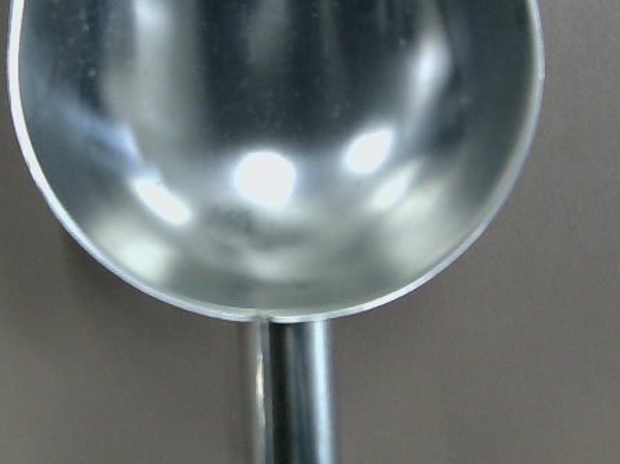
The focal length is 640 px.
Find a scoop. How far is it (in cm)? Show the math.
Pixel: (275, 59)
Edge pixels: (27, 163), (520, 163)
Size in the image = 520 - 27 = 493 px
True size ≈ 11.3 cm
Distance = focal length * true size / size in the image = 640 * 11.3 / 493 = 14.7 cm
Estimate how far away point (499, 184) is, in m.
0.152
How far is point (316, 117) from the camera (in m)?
0.152
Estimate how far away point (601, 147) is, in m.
0.164
